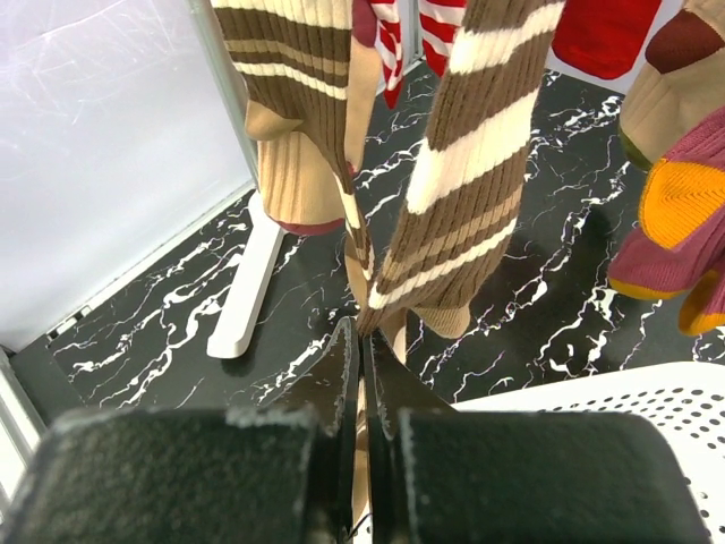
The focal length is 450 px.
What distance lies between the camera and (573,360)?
385 mm

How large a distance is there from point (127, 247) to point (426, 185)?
0.53 m

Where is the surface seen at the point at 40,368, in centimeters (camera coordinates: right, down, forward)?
(-33.4, 9.4, 44.8)

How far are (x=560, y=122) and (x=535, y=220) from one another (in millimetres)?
174

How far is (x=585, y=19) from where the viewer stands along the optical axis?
36.9 cm

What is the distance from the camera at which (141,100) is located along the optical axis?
45.6cm

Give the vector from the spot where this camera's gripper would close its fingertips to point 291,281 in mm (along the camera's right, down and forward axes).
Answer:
(-77, -14, 315)

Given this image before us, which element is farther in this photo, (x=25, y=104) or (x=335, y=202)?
(x=25, y=104)

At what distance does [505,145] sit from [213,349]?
0.35 m

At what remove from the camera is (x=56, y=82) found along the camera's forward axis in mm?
397

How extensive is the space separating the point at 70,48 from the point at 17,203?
15.6 centimetres

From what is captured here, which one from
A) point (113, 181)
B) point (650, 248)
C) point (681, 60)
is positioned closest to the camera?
point (650, 248)

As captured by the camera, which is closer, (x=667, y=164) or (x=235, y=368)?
(x=667, y=164)

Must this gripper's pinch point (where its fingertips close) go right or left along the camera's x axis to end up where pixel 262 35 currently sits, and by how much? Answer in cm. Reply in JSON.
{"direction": "left", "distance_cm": 4.9}

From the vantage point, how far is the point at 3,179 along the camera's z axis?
1.334 feet

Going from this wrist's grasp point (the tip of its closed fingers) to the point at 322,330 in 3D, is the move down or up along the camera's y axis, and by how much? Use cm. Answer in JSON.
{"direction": "down", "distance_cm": 3.2}

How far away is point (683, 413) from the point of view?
31.2 cm

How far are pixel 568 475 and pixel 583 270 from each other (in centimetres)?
45.3

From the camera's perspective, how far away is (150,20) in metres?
0.43

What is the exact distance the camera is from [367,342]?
4.74 inches

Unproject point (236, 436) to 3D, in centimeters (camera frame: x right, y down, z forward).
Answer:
(-1.1, 1.4, 3.8)

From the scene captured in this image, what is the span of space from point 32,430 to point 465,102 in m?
0.08

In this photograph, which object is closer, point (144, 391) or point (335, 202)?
point (335, 202)

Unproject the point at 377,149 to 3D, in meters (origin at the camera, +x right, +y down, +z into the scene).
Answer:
(0.014, -0.164, 0.570)

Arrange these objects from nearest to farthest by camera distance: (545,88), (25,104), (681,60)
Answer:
(681,60) < (25,104) < (545,88)

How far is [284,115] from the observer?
10.12 inches

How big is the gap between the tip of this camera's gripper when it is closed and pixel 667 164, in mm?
179
